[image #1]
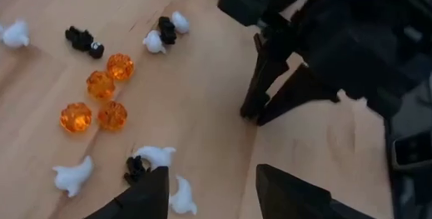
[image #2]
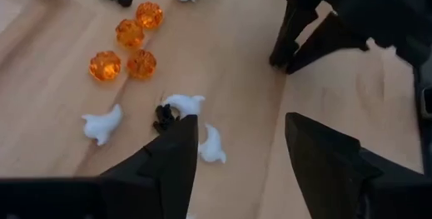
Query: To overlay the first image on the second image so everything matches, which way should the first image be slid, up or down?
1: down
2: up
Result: 2
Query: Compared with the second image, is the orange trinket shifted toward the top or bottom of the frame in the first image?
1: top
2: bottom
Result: 2
